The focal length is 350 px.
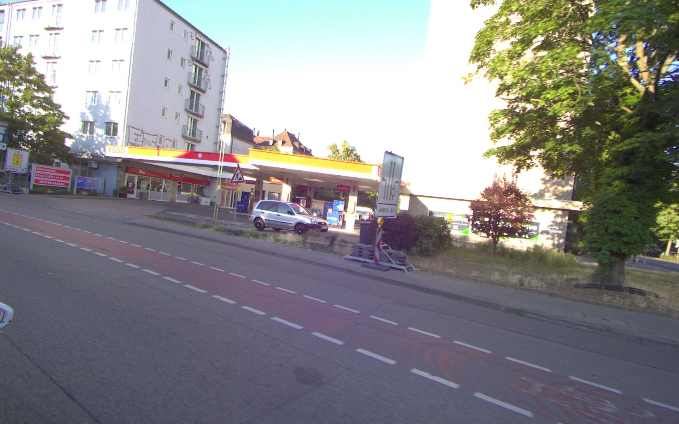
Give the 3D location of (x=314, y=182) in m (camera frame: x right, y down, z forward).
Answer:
(-2.40, -3.34, 31.31)

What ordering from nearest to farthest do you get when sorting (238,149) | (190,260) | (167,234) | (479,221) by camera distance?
(190,260), (167,234), (479,221), (238,149)

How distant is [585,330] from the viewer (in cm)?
699

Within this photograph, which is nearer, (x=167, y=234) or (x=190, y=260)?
(x=190, y=260)

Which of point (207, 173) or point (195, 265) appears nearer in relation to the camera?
point (195, 265)

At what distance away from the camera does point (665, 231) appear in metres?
57.7

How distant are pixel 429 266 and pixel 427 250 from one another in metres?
1.97

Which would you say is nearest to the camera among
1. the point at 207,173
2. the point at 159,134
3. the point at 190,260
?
the point at 190,260

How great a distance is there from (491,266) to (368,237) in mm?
4549

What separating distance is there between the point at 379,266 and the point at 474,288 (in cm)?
276

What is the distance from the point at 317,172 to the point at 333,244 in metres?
9.73

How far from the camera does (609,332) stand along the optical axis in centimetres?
680

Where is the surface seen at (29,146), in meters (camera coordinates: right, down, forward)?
(-26.58, -6.15, 29.73)

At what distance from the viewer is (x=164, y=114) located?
116 ft

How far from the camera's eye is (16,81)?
29.3 metres

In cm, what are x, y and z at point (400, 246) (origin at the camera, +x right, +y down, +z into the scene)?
(215, 85, 1263)

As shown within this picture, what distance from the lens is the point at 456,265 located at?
11.9 m

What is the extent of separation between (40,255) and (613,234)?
45.6 ft

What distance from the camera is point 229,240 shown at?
1362 cm

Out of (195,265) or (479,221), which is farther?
(479,221)

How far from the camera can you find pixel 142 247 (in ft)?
31.9

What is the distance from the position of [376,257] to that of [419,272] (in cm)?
146

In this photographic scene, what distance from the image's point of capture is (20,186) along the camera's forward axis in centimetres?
2753
